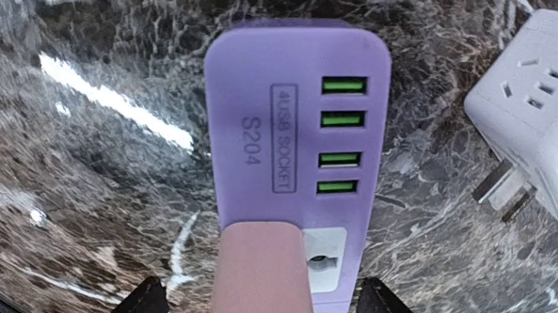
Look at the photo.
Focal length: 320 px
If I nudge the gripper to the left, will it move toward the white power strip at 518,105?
No
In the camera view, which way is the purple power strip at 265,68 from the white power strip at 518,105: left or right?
Left
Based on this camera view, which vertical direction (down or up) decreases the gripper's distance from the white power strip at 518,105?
Up
